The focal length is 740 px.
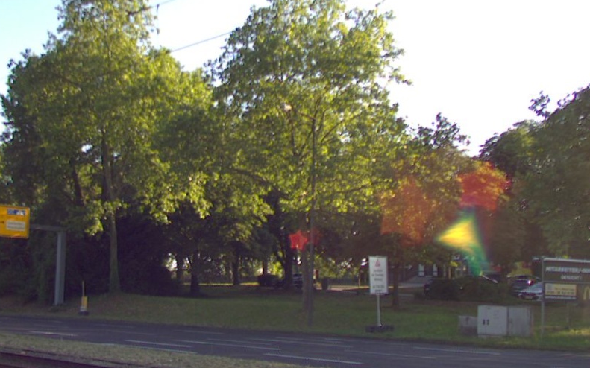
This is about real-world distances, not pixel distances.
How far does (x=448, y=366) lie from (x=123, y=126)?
3179cm

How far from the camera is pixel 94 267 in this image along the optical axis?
52116mm

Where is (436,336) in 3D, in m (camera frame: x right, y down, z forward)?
(5.56, 5.96, 30.57)

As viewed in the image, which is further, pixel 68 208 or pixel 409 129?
pixel 68 208

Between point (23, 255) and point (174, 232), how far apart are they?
15079 millimetres

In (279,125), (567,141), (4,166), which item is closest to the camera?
(567,141)

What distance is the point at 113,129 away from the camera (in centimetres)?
4375

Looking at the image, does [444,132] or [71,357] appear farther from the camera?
[444,132]

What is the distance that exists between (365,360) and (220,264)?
33.1 metres

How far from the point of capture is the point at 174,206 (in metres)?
52.5

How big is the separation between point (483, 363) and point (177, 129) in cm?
2171

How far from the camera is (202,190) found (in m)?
53.4

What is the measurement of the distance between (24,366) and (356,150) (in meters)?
24.5

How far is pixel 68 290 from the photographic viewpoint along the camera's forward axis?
53.6m

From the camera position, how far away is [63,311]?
4874cm

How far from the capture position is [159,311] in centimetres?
4459

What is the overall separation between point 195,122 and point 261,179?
5574 mm

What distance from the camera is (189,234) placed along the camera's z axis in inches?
2065

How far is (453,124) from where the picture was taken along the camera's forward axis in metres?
35.6

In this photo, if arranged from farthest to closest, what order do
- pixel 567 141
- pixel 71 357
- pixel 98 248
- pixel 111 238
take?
1. pixel 98 248
2. pixel 111 238
3. pixel 567 141
4. pixel 71 357

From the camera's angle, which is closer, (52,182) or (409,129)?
(409,129)

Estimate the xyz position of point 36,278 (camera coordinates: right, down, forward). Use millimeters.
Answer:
(-19848, 6975, 54617)

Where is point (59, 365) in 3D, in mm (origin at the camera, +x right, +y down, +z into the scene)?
(-5014, 3751, 15112)
